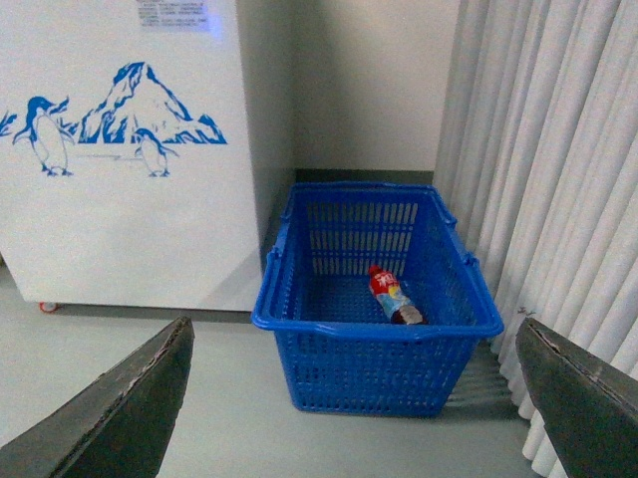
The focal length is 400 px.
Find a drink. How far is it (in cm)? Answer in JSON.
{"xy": [396, 297], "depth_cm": 82.7}
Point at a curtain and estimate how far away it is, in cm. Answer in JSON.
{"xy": [558, 179], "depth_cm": 53.4}
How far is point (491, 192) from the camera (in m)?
0.735
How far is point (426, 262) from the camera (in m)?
0.864
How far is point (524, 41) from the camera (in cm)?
60.0
